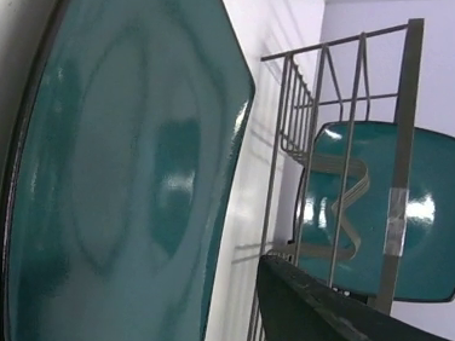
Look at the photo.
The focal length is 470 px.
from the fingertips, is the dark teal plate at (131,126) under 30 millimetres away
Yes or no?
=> No.
